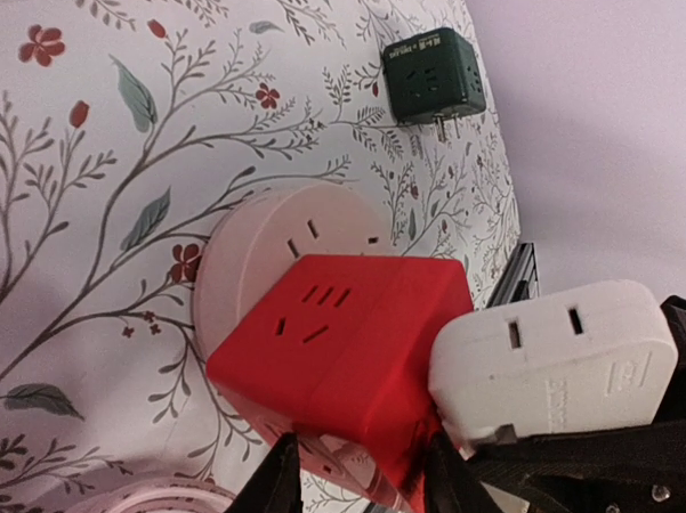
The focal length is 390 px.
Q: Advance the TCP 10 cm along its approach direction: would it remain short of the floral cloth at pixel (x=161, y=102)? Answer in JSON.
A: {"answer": false}
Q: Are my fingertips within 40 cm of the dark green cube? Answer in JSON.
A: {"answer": true}
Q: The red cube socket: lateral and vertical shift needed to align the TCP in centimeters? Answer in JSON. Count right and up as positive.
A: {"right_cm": -0.9, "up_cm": 2.3}
